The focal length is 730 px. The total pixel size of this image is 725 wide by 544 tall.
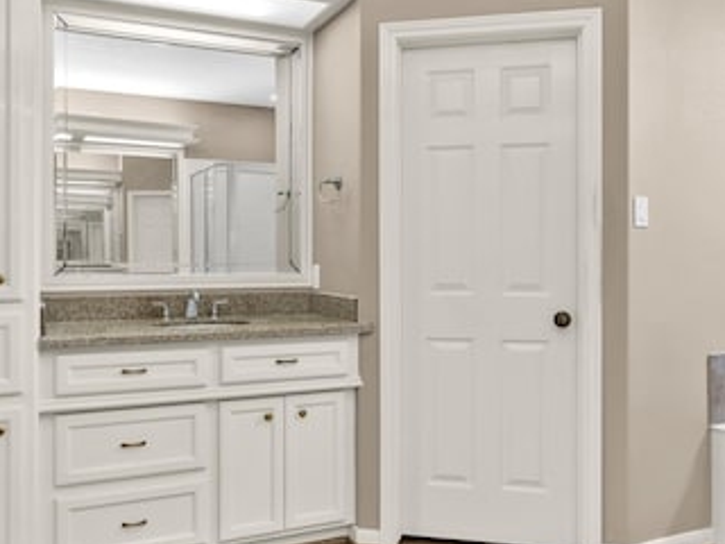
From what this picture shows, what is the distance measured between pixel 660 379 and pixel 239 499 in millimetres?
1655

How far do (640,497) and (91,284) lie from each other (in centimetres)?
232

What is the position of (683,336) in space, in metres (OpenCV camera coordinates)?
(1.23, 0.25, 2.85)

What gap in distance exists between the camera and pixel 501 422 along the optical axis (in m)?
2.89

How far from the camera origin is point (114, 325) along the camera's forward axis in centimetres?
287

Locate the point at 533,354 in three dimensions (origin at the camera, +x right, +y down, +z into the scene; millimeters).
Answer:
(662, 322, 2855)

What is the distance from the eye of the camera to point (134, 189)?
3.11 m

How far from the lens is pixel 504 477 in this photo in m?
2.88

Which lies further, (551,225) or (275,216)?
(275,216)

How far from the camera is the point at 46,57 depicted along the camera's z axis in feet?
9.65

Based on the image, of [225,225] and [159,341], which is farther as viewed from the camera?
[225,225]

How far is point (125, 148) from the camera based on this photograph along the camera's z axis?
3.08m

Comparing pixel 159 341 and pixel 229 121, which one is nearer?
pixel 159 341

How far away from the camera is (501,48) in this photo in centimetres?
285

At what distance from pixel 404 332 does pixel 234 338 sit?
0.68 meters

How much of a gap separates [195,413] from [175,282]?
727mm

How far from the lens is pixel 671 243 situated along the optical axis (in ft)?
9.23

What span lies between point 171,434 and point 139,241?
920 mm

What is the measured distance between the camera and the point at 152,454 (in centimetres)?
258

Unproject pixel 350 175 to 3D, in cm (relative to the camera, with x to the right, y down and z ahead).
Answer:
(-5, -40, 300)

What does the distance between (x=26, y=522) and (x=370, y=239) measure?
157 centimetres
